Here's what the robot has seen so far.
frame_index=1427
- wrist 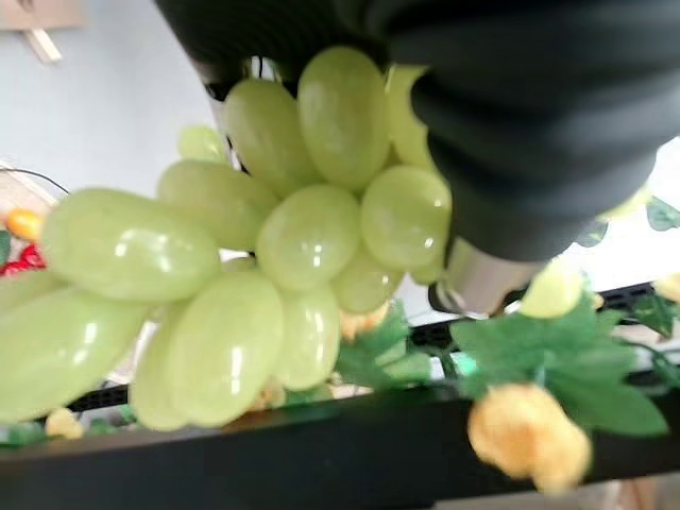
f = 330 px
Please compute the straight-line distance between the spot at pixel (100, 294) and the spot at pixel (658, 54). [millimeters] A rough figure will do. 101
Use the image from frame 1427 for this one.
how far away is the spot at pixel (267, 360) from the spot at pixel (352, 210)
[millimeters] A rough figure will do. 43
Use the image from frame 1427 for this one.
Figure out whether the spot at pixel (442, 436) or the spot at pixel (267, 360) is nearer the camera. spot at pixel (267, 360)
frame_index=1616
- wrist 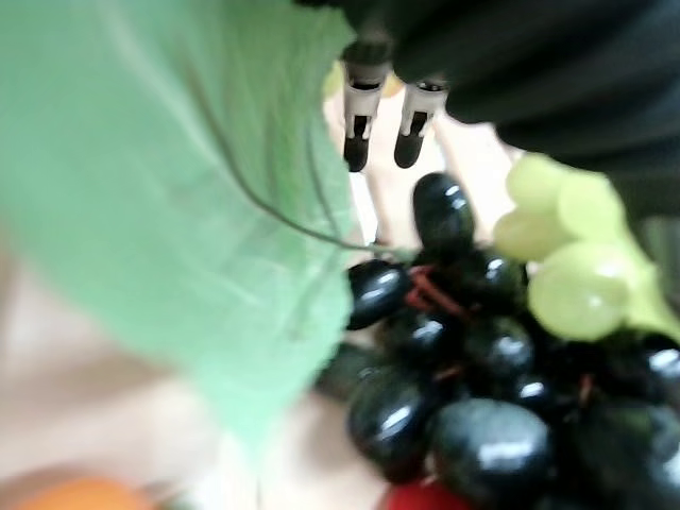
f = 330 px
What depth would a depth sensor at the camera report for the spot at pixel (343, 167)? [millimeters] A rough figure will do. 134
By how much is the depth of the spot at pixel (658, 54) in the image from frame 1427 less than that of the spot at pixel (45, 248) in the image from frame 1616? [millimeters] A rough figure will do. 77
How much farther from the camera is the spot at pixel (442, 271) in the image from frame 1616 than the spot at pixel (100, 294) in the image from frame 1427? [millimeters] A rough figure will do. 79
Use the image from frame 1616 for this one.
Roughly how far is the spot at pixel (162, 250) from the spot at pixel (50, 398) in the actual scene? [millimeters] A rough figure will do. 66
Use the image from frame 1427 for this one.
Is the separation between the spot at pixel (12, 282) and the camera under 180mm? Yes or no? yes
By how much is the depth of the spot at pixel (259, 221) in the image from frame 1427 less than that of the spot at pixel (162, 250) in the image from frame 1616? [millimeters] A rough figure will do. 29
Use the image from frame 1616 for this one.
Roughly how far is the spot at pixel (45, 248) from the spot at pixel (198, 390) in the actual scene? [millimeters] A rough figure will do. 74
